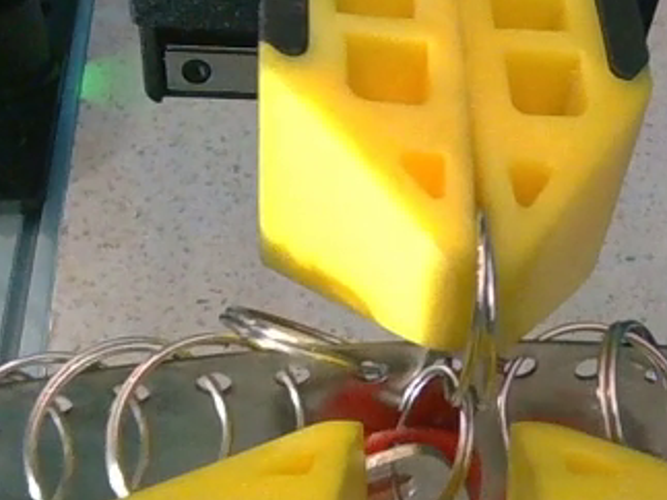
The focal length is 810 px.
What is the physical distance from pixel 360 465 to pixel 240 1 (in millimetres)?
92

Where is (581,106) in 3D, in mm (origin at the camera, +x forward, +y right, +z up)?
(98, 31, 18)

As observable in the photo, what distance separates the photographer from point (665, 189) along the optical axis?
465 millimetres

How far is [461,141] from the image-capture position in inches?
3.60

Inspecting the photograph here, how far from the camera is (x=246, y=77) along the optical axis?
166 mm

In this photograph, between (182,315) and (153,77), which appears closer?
(153,77)

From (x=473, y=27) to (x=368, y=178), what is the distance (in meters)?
0.03

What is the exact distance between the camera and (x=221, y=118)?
1.564ft

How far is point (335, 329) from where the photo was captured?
15.76 inches

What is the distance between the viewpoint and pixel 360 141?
0.09m

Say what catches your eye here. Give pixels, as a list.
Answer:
- spare rings [112, 412]
- keyring [484, 323]

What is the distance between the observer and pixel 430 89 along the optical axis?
3.74 inches

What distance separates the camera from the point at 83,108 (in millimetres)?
476

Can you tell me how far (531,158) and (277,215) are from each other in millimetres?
34

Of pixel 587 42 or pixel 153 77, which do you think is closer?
pixel 587 42

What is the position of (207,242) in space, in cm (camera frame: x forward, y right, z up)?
(42.4, -6.3, 0.5)

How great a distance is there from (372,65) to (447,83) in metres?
0.01
